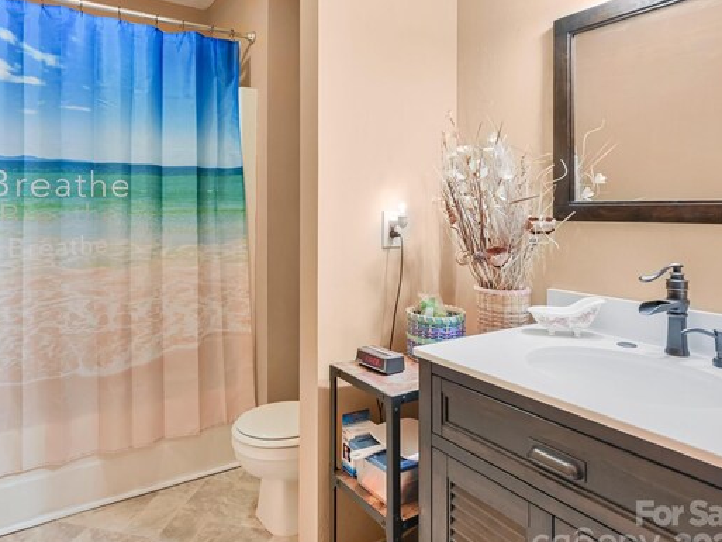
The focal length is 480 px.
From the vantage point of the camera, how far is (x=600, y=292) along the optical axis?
4.59 feet

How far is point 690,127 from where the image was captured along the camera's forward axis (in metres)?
1.20

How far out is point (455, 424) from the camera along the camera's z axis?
3.73ft

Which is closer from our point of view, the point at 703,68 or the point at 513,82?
the point at 703,68

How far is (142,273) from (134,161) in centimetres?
51

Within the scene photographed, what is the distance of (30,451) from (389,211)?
178 cm

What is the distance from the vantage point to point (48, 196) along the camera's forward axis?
1.93 m

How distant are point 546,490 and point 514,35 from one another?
134 cm

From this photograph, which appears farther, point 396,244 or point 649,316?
point 396,244

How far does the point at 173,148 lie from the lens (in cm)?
215

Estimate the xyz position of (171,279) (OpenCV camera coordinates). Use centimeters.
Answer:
(-89, 4, 219)

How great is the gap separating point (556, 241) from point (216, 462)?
1.91 metres

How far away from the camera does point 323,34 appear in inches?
58.2

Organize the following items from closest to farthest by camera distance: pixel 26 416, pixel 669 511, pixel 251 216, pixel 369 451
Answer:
pixel 669 511 < pixel 369 451 < pixel 26 416 < pixel 251 216

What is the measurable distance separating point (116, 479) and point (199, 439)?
0.39 meters

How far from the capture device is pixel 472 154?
1.52 meters

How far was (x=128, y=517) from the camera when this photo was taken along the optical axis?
2030mm

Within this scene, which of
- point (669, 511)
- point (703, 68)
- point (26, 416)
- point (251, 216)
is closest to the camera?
point (669, 511)

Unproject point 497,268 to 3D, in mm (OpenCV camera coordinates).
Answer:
(407, -11, 1479)

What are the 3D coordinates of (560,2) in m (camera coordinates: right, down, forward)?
(0.59, -0.80, 1.44)

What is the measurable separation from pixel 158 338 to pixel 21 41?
137 centimetres

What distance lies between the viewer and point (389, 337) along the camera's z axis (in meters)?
1.72

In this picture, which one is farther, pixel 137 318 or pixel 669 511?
pixel 137 318
